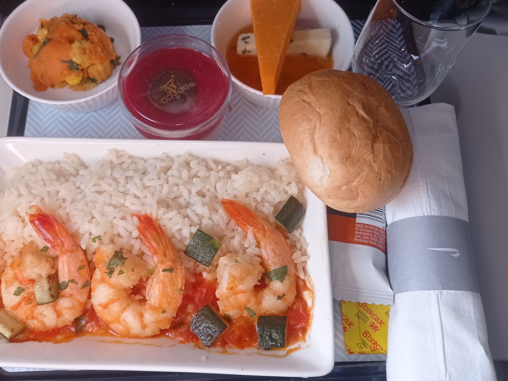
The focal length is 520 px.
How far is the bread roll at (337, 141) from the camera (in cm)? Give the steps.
Opposite edges: (346, 71), (346, 212)
Actual size ≈ 7.7 cm
Size in the image = 212 − 71 = 141 px
Depth = focal length × actual size ÷ size in the image = 520 × 7.7 ÷ 141 = 28.4 cm
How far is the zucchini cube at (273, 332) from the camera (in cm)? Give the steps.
Opposite edges: (268, 315), (268, 349)
Actual size ≈ 2.0 cm
Size in the image = 349 − 315 = 34 px
Depth = focal length × actual size ÷ size in the image = 520 × 2.0 ÷ 34 = 30.6 cm
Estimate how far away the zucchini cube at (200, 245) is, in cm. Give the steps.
Opposite edges: (190, 240), (214, 256)
Actual size ≈ 1.8 cm
Size in the image = √((214 − 190)² + (256 − 240)²) = 29 px
Depth = focal length × actual size ÷ size in the image = 520 × 1.8 ÷ 29 = 32.3 cm
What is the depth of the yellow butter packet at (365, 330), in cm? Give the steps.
Opposite edges: (364, 302), (364, 354)
Actual size ≈ 3.2 cm
Size in the image = 354 − 302 = 52 px
Depth = focal length × actual size ÷ size in the image = 520 × 3.2 ÷ 52 = 32.0 cm
